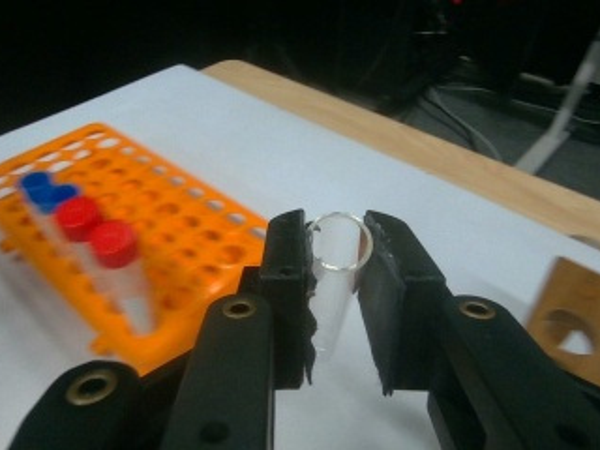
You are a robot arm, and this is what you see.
So is pixel column 490, row 289 further from the camera than 19 cm, would you say?

yes

What distance separates pixel column 304, row 111 from the camera in cm?

about 52.8 cm

Give the depth of pixel column 77, row 250 relative to the camera. Use cm.

about 18.5 cm

In this image, which is closer: pixel column 36, row 383 or pixel column 186, row 104?

pixel column 36, row 383

